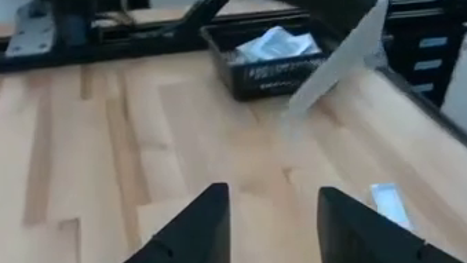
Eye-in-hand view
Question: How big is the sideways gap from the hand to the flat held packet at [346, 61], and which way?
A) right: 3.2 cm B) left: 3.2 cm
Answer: A)

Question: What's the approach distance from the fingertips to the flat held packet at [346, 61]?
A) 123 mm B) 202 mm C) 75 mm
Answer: C)

